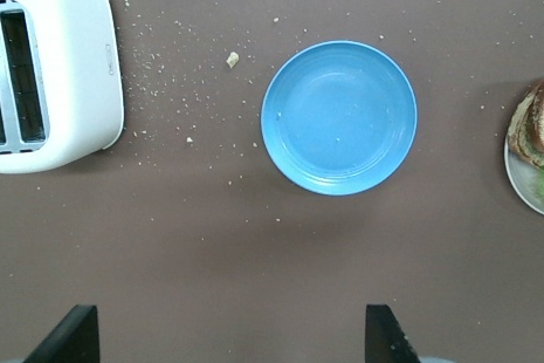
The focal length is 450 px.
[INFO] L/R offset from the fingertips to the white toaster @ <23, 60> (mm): left by 232
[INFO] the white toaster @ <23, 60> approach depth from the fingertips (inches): 11.9
